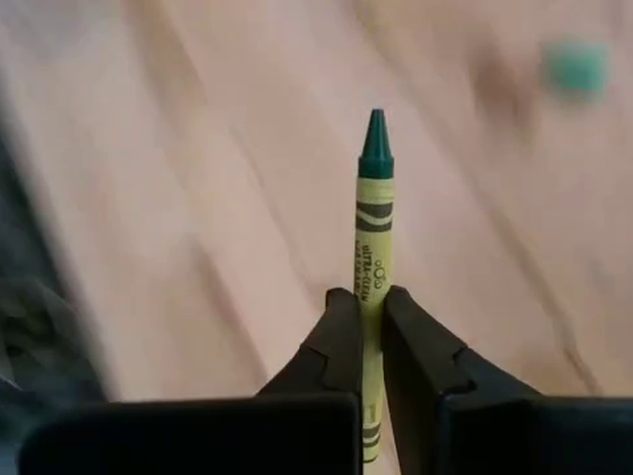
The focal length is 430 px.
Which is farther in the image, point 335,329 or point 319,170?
point 319,170

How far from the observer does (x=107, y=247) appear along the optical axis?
23.6cm

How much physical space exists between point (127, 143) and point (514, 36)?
0.194 metres

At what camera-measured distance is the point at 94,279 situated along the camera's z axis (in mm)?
239

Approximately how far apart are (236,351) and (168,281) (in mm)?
51

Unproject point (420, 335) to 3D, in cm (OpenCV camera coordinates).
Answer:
(1.9, 1.8, 7.8)

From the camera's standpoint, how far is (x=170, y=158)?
0.729 ft

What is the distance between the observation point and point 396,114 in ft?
0.596

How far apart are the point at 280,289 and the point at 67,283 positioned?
0.429 ft

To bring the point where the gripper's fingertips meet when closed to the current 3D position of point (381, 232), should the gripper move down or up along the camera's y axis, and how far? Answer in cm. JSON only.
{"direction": "up", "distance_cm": 2.0}

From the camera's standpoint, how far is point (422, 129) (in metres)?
0.178

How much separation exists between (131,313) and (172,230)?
51mm

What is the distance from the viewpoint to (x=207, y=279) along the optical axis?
0.214 metres

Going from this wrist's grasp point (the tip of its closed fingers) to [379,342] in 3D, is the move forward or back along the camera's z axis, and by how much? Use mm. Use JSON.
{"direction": "back", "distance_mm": 21}

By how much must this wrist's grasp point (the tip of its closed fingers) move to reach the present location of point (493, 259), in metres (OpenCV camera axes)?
(0.055, -0.010, 0.059)

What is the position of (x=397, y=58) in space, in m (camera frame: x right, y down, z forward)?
(0.035, -0.077, 0.182)

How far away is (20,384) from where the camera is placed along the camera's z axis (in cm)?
22.4

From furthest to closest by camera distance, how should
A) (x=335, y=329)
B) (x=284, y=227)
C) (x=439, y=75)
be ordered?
(x=284, y=227) → (x=439, y=75) → (x=335, y=329)

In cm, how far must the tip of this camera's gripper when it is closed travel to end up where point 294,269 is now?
9.3

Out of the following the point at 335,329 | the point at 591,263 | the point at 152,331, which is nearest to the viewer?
the point at 335,329

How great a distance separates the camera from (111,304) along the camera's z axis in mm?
235

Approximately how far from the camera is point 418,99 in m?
0.178

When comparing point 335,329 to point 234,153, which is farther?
point 234,153

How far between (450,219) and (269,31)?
123 millimetres

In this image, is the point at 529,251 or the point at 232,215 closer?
the point at 529,251

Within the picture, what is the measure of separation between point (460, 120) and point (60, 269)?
22.7cm

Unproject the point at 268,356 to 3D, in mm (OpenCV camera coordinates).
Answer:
(-22, 56, 202)
